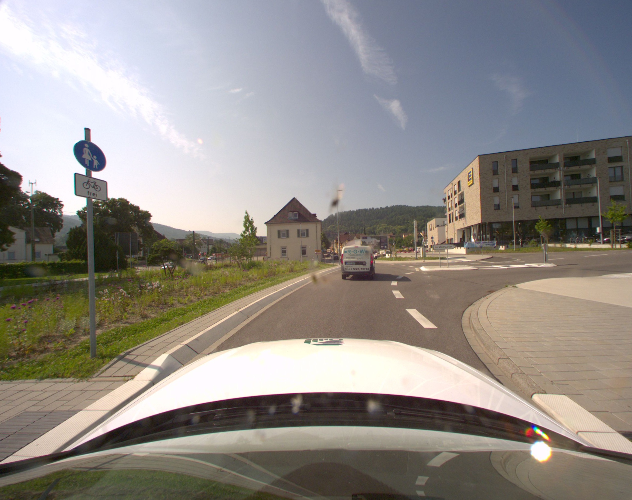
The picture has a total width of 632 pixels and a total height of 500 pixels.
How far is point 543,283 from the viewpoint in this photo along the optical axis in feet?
29.9

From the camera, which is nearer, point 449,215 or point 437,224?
point 449,215

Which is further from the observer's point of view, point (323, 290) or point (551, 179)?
point (551, 179)

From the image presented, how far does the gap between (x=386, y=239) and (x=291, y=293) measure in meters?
49.3

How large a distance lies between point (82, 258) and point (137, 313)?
40550mm

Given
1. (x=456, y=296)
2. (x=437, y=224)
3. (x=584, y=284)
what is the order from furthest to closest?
1. (x=437, y=224)
2. (x=584, y=284)
3. (x=456, y=296)

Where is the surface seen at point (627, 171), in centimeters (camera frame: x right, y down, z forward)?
(4843, -1202, 3729)

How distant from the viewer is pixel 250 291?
9439 mm

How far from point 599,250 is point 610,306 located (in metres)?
28.9

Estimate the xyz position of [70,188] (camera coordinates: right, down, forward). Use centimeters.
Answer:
(-314, -74, 297)

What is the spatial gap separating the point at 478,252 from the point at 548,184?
16.4m

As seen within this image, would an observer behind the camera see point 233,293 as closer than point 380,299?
No

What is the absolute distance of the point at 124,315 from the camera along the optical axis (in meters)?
6.28

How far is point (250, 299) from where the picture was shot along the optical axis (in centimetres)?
676

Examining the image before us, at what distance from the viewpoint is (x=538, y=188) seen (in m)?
40.3

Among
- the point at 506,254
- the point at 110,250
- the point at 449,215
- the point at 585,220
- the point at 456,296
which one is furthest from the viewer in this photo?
the point at 449,215

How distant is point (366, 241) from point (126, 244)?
47608 millimetres

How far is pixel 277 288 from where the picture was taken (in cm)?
889

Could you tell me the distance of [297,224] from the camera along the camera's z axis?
50479 mm

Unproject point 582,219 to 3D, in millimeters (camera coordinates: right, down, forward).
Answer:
(44669, -4894, 40315)

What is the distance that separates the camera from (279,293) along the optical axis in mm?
8284

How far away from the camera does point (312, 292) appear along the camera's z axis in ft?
29.2

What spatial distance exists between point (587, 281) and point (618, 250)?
71.6ft
